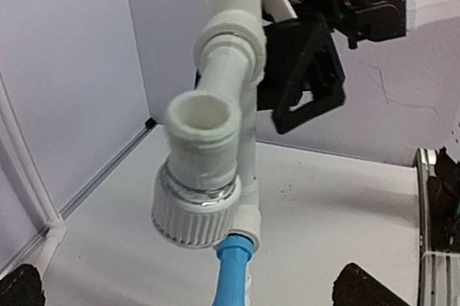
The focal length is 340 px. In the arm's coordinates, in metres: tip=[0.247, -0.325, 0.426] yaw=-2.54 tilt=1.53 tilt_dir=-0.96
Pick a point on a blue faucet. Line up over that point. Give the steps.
Blue faucet: pixel (233, 299)
Where the gripper would land: below the picture
Offset right in the picture: about 0.012 m
Offset up in the picture: about 0.058 m
Picture right, in the arm's axes = (cos(yaw), sin(yaw)) = (cos(-2.54), sin(-2.54)) = (-0.824, -0.566)
Picture up, in the arm's axes = (-sin(yaw), cos(yaw)) = (0.566, -0.824)
Move = offset right * picture right + offset up * picture up = 0.012 * (-0.824, -0.566) + 0.058 * (0.566, -0.824) = (0.023, -0.055) m
New position = tip + move = (0.247, -0.325) + (0.023, -0.055) = (0.270, -0.380) m
Distance to move = sqrt(0.023^2 + (-0.055)^2) = 0.060 m
Already lined up (within 0.02 m)? 0.060 >= 0.02, so no
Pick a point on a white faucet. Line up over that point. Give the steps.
White faucet: pixel (202, 168)
Where the gripper would land: below the picture
Offset right in the picture: about 0.005 m
Offset up in the picture: about 0.039 m
Picture right, in the arm's axes = (cos(yaw), sin(yaw)) = (cos(-2.54), sin(-2.54)) = (-0.824, -0.566)
Picture up, in the arm's axes = (-sin(yaw), cos(yaw)) = (0.566, -0.824)
Move = offset right * picture right + offset up * picture up = 0.005 * (-0.824, -0.566) + 0.039 * (0.566, -0.824) = (0.018, -0.035) m
New position = tip + move = (0.247, -0.325) + (0.018, -0.035) = (0.265, -0.360) m
Distance to move = sqrt(0.018^2 + (-0.035)^2) = 0.039 m
Already lined up (within 0.02 m)? 0.039 >= 0.02, so no
